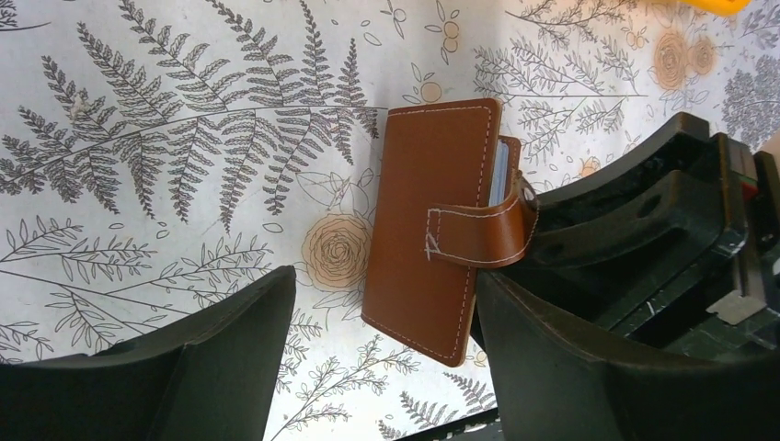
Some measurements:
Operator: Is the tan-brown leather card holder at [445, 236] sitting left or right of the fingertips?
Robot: Right.
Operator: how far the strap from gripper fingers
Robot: ~38 millimetres.
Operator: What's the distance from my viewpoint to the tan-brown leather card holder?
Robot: ~150 millimetres.
